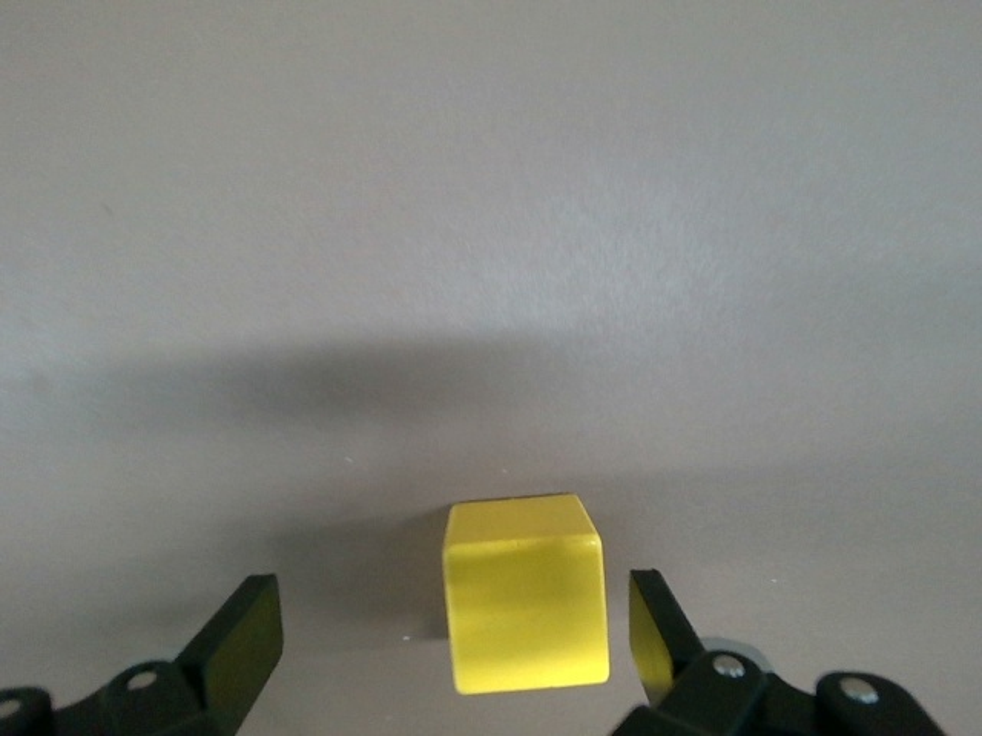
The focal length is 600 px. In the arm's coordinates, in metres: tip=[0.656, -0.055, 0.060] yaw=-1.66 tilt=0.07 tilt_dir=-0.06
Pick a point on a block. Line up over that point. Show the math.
Block: at (522, 594)
Spot straight below the gripper: (459, 561)
Error right in the image ≈ 0.020 m
Error up in the image ≈ -0.011 m
Image right, in the arm's axes = (cos(yaw), sin(yaw)) = (cos(-1.66), sin(-1.66)) = (-0.089, -0.996)
Image up, in the arm's axes = (-sin(yaw), cos(yaw)) = (0.996, -0.089)
Move = error right × image right + error up × image up = 0.020 × (-0.089, -0.996) + (-0.011) × (0.996, -0.089) = (-0.013, -0.019) m
Target = tip + move = (0.656, -0.055) + (-0.013, -0.019) = (0.643, -0.074) m
Distance to move = √((-0.013)² + (-0.019)²) = 0.023 m
Lined up already (within 0.02 m)? 0.023 ≥ 0.02, so no
